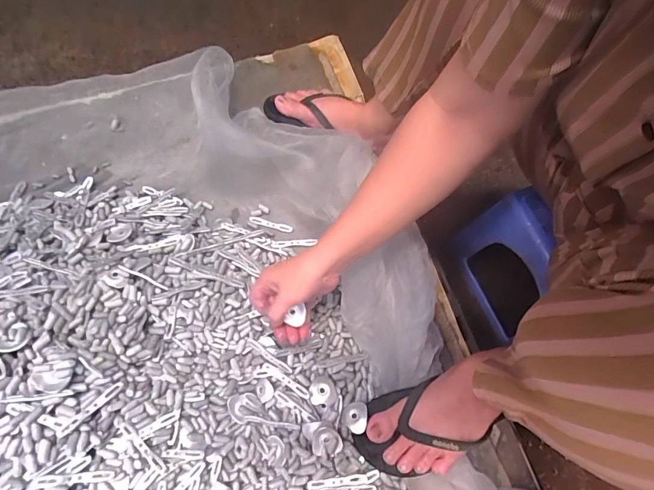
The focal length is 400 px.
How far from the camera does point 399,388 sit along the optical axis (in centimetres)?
52.0

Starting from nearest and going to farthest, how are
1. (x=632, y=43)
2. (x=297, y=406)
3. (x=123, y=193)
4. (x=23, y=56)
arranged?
(x=632, y=43)
(x=297, y=406)
(x=123, y=193)
(x=23, y=56)

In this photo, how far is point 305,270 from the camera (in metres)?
0.433

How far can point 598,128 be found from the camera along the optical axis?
0.271 meters

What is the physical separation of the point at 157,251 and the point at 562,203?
51.5 centimetres

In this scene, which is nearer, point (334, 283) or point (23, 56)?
point (334, 283)

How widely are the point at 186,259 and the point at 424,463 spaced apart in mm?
396

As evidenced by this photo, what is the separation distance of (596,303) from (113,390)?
1.465 ft

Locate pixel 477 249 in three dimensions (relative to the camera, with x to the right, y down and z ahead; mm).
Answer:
(254, 8, 672)

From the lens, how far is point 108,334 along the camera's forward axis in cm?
45.4

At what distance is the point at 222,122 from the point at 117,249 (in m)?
0.235

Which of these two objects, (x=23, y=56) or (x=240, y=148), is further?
(x=23, y=56)

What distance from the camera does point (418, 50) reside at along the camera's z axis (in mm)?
457

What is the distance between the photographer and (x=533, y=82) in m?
0.293

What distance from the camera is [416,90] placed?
499 millimetres

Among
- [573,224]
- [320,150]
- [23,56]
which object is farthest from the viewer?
[23,56]

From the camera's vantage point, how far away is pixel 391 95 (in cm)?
53.6

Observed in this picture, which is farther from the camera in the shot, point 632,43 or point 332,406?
point 332,406

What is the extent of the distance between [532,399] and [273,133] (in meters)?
0.468

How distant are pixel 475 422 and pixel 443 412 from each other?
0.132 ft

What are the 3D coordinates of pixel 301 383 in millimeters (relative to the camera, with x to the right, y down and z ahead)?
(-32, 174, 501)

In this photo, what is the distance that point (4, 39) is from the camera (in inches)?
37.21

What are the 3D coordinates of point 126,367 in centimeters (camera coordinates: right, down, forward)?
(-22.4, 13.7, 44.6)
